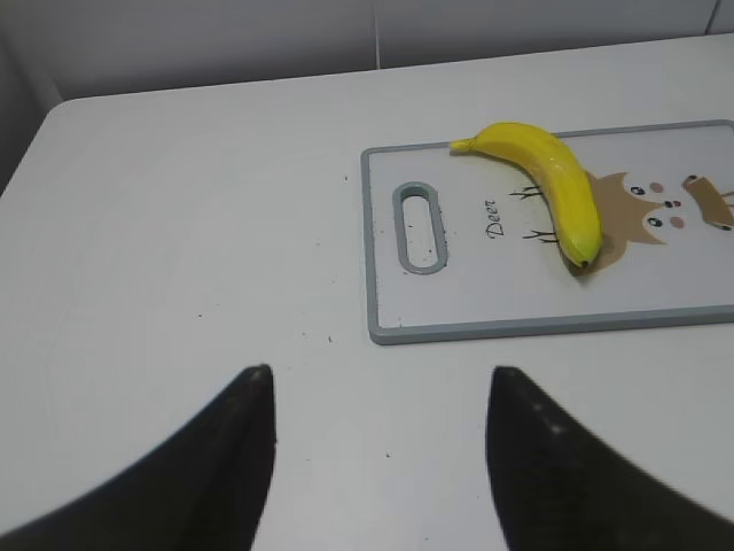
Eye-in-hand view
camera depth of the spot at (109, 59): 27 inches
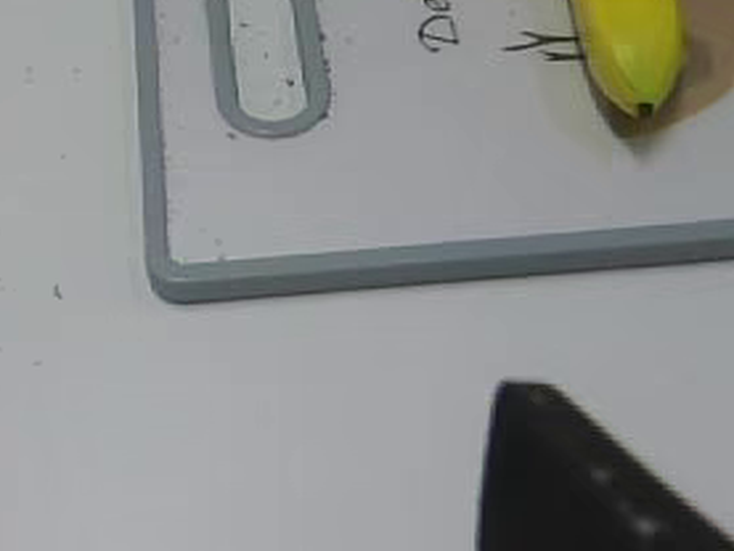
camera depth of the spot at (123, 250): 16 inches
